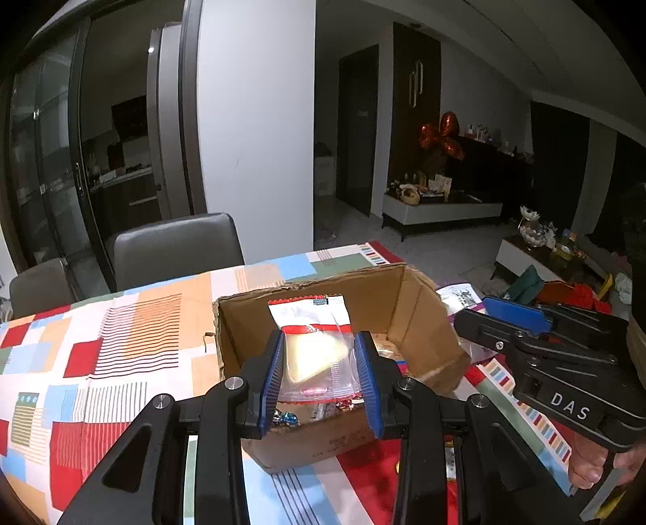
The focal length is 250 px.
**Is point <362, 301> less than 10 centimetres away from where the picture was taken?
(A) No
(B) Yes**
A

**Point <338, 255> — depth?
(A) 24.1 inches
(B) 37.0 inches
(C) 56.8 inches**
A

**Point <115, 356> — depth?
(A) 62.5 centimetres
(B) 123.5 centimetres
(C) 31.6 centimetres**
C

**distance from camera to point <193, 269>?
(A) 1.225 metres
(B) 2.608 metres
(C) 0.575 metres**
C

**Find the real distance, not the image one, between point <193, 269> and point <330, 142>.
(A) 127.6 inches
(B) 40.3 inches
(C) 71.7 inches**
A

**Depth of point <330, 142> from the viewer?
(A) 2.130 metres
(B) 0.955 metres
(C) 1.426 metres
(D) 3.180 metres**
D

